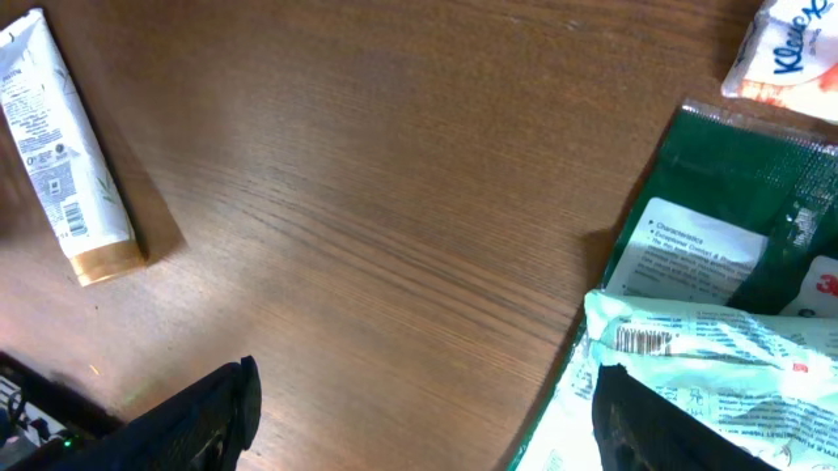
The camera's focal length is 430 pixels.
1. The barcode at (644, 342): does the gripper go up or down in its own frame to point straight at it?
Down.
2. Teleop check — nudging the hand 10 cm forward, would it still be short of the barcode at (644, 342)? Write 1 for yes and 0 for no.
0
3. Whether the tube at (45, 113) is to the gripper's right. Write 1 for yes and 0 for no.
0
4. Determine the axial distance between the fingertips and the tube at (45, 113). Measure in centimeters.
25.8 cm.
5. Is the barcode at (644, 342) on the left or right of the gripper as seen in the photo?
Right.
